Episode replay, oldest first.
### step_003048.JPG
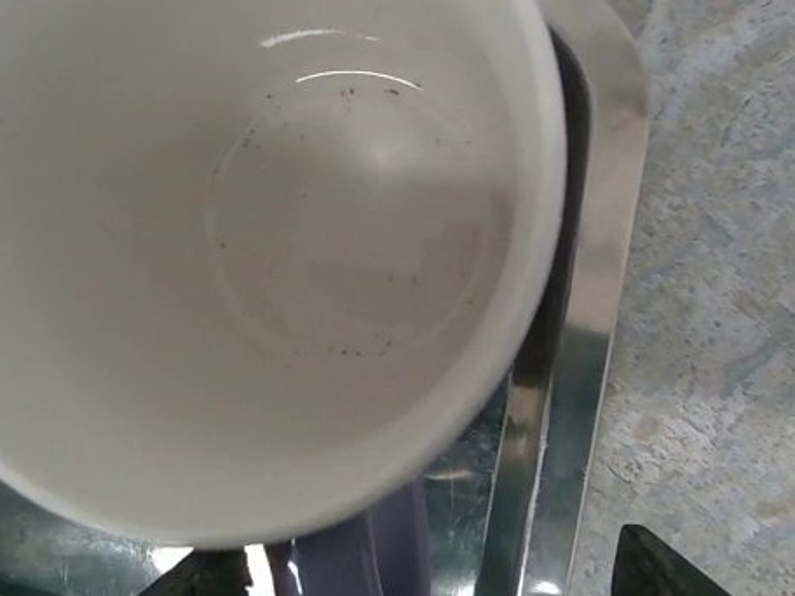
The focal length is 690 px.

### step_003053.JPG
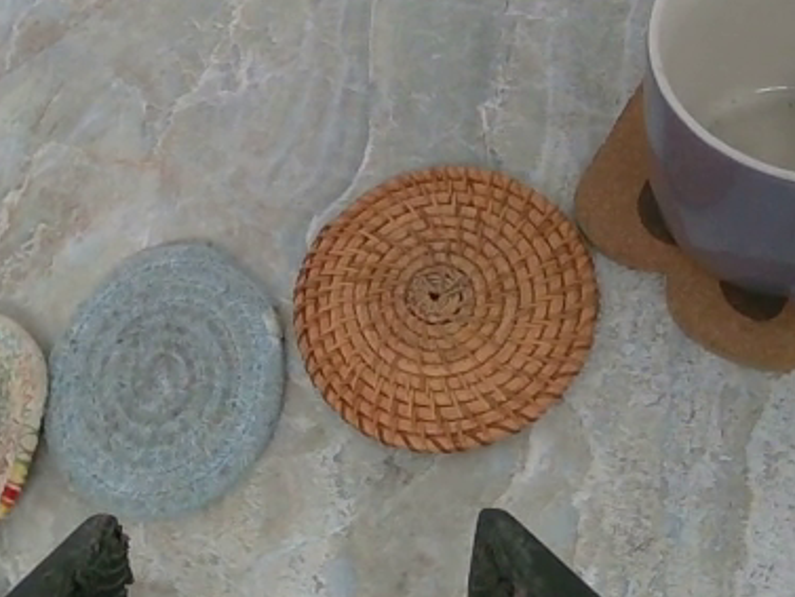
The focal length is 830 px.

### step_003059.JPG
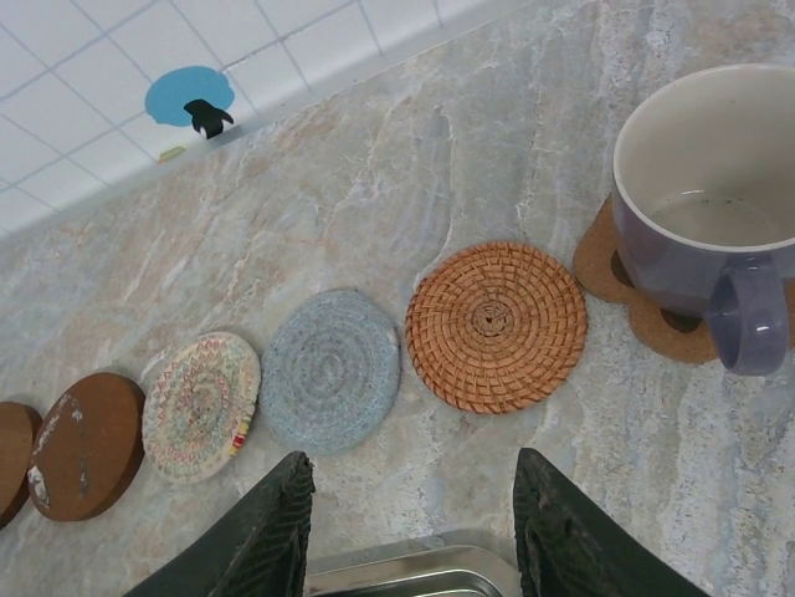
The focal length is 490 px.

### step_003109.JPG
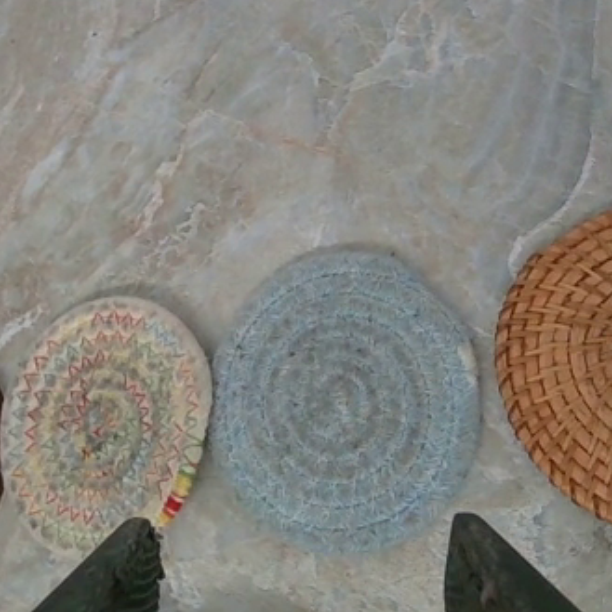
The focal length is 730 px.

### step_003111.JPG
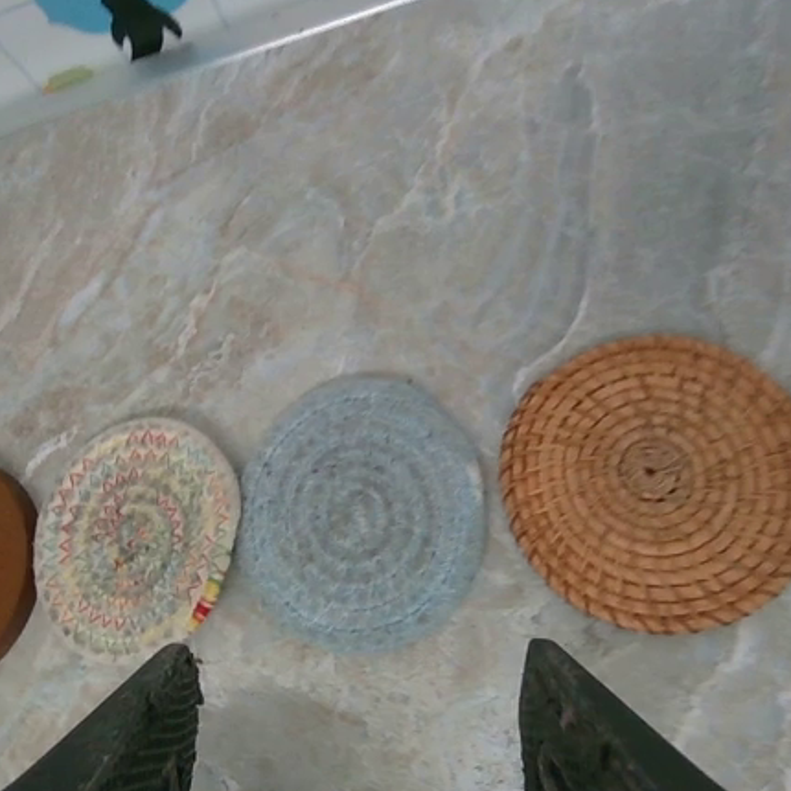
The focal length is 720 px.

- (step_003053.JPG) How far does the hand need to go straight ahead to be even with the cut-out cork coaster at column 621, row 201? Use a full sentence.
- The gripper's remaining advance to be level with the cut-out cork coaster at column 621, row 201 is 195 millimetres.
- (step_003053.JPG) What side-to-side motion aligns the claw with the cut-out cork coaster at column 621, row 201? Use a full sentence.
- Laterally, the cut-out cork coaster at column 621, row 201 lies away from the gripper tips by 113 millimetres to the right.
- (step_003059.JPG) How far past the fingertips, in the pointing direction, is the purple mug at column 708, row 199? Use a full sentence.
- The forward offset of the purple mug at column 708, row 199 from the gripper's fingertips along the tool axis is 190 millimetres.
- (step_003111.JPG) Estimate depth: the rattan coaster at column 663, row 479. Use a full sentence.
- Along the camera's viewing axis, the rattan coaster at column 663, row 479 is 253 millimetres out.
